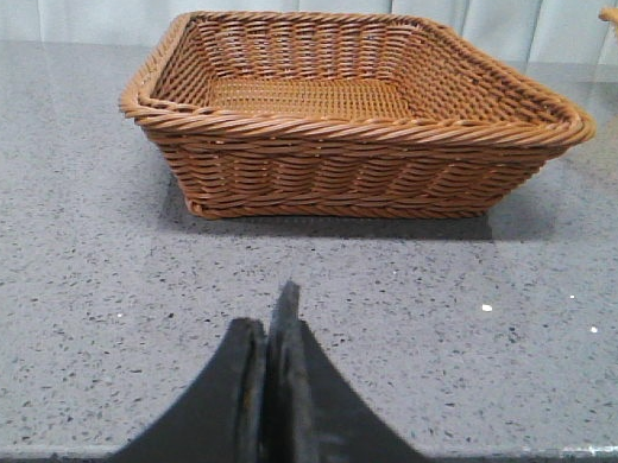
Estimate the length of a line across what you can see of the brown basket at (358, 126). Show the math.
Actual span ~ 23.2 cm
Opposite edges: (125, 115), (588, 115)
Span in the image = 588 - 125 = 463 px
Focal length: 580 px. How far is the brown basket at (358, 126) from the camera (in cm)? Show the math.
Distance from the camera = focal length * actual span / span in the image = 580 * 23.2 / 463 = 29.1 cm
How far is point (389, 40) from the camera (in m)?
0.57
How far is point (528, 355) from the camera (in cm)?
23.2
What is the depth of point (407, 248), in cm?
30.5
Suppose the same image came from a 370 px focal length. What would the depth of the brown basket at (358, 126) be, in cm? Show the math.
Distance from the camera = focal length * actual span / span in the image = 370 * 23.2 / 463 = 18.5 cm
